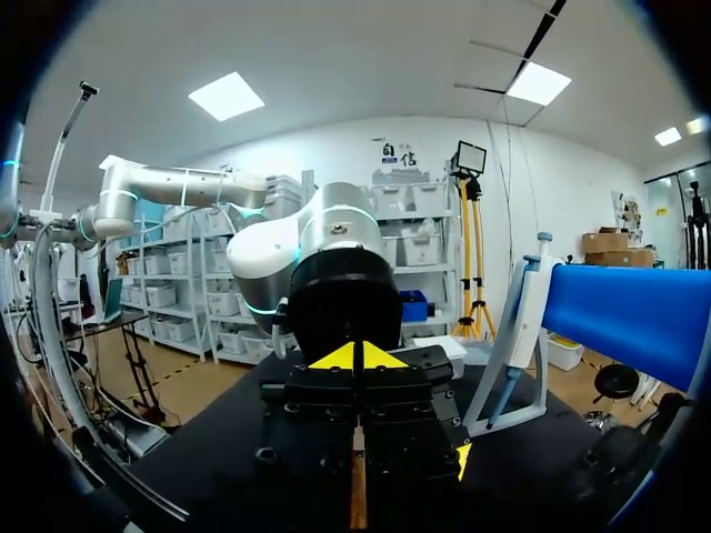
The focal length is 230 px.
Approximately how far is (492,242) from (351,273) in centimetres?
251.2

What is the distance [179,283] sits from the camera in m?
2.513

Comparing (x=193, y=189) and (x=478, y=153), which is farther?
(x=478, y=153)

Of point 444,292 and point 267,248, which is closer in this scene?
point 267,248

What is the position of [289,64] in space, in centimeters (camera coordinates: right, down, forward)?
(-58.4, -160.7, 136.8)

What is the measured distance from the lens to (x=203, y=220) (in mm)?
1982

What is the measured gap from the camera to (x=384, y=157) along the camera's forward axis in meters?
2.317

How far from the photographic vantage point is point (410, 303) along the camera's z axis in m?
1.702

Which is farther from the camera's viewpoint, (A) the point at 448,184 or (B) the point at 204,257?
(B) the point at 204,257

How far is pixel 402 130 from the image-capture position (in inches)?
90.46

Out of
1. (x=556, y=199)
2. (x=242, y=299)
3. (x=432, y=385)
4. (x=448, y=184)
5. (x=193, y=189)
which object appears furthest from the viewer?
(x=556, y=199)

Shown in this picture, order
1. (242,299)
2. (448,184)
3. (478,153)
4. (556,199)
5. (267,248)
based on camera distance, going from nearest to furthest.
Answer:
(267,248) < (478,153) < (448,184) < (242,299) < (556,199)

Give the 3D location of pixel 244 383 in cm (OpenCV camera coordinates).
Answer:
(-27.8, 29.9, 45.8)

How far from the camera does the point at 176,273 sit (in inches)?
79.02

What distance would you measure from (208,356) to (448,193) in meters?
2.965

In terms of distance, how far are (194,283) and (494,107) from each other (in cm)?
396.4

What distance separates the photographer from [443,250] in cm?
212.9

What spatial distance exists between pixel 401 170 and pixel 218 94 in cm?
202.5

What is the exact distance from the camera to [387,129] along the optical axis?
2.314 m

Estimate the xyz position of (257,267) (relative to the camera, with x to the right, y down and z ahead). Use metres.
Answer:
(-0.121, 0.009, 0.258)

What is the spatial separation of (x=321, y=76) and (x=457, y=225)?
174.5cm

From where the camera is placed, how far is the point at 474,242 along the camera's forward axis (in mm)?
2188

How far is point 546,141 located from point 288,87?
10.475 feet
